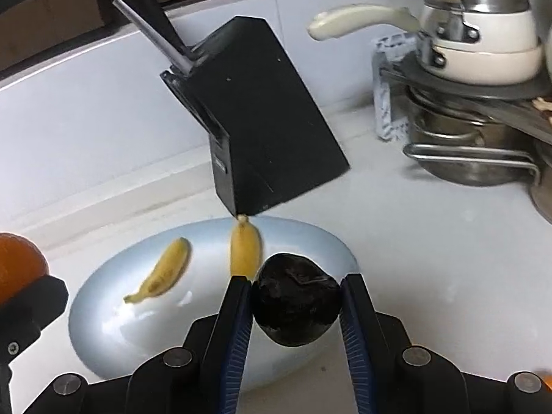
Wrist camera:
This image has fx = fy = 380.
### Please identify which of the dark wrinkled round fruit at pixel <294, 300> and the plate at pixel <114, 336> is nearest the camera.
The dark wrinkled round fruit.

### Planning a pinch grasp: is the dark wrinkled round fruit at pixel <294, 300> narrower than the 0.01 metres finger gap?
No.

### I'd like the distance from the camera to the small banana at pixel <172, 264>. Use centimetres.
39.1 centimetres.

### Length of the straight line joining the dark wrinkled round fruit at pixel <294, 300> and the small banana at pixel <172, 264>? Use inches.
12.3 inches.

